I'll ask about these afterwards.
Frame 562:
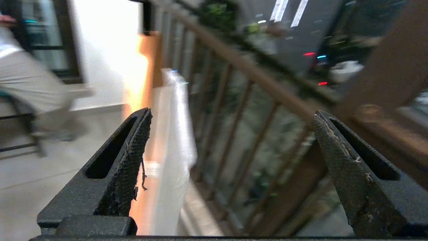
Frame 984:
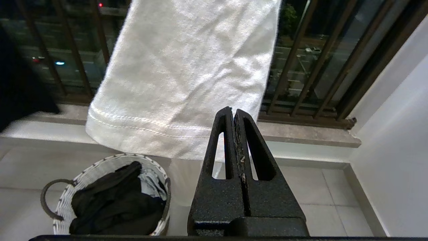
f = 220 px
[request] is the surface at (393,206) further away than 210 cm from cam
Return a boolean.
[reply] False
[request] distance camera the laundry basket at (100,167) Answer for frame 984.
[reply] Roughly 81.1 cm.
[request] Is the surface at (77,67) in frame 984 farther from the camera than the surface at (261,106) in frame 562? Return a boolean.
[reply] True
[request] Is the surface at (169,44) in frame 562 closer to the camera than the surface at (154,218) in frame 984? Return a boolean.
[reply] False
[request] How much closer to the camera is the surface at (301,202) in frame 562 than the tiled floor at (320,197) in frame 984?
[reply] 50.2 cm.
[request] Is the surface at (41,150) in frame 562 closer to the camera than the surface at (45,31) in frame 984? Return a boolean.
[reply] False
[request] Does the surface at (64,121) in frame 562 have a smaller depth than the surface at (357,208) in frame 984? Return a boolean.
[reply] False
